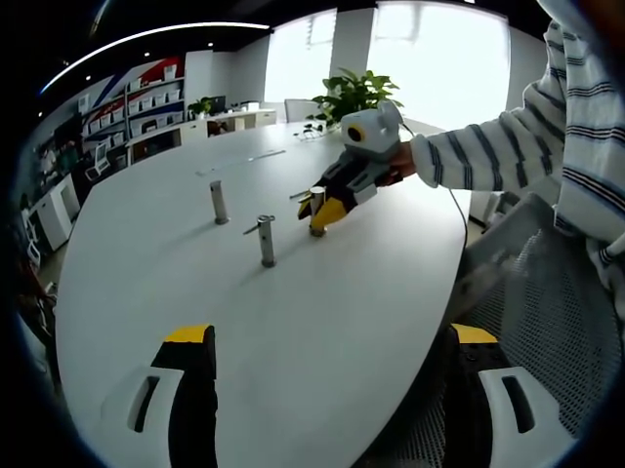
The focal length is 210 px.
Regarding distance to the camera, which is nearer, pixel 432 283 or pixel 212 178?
pixel 432 283

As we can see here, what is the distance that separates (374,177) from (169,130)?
119.95 inches

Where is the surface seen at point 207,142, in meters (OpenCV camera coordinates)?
(-0.549, -0.442, 0.764)

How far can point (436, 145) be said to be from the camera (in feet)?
0.830

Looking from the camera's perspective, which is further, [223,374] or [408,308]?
[408,308]

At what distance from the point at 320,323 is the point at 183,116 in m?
5.431

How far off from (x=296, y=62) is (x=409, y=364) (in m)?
4.138

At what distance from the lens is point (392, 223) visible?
0.335m

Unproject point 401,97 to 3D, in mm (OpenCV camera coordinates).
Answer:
(927, -1756, 2003)

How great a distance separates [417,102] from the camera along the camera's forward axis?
1.931 meters

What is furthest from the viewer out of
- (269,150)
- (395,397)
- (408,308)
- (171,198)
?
(269,150)

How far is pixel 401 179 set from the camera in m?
0.312

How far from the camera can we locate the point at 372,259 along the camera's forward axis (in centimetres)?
26.2

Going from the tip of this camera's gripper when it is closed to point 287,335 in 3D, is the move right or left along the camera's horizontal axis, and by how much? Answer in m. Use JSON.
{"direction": "left", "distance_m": 0.039}

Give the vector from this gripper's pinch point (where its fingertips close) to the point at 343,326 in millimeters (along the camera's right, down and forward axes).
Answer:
(12, 25, 70)

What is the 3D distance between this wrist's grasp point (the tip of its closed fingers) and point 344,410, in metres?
0.078

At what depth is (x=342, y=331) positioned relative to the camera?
0.181 meters

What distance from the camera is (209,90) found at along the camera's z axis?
3474mm

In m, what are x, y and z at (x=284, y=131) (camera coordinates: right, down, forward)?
(-0.223, -0.571, 0.977)

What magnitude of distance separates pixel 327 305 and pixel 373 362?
7.4 cm

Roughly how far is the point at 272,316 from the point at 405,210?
31.1 centimetres

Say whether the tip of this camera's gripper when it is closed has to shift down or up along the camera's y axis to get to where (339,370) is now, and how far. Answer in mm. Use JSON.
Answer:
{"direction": "down", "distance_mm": 53}

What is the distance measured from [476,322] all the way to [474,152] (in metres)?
0.234

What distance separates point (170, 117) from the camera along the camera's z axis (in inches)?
120.99

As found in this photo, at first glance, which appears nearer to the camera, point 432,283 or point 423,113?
point 432,283

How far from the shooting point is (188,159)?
1.859 ft

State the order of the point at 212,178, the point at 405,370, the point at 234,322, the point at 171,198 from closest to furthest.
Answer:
the point at 405,370
the point at 234,322
the point at 171,198
the point at 212,178
